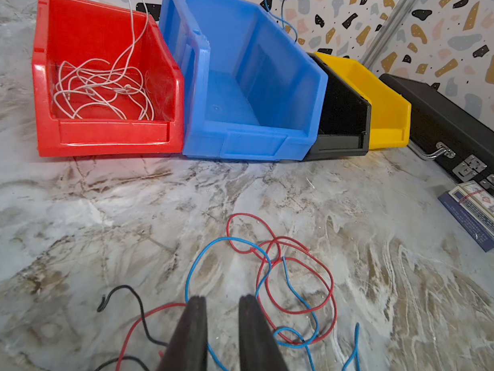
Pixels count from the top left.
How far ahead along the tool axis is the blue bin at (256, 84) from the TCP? 13.7 inches
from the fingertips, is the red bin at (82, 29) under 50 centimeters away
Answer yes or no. yes
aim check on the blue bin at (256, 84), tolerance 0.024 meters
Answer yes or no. no
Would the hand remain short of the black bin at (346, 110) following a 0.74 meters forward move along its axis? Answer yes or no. no
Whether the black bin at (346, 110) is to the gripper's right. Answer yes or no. yes
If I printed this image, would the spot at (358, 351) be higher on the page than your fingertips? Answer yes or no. no
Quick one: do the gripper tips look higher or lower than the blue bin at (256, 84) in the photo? lower
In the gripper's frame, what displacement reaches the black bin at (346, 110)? 7.3 inches to the right, 1.5 inches down and 12.9 inches forward
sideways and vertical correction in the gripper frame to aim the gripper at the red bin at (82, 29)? 6.4 inches to the left and 2.7 inches up
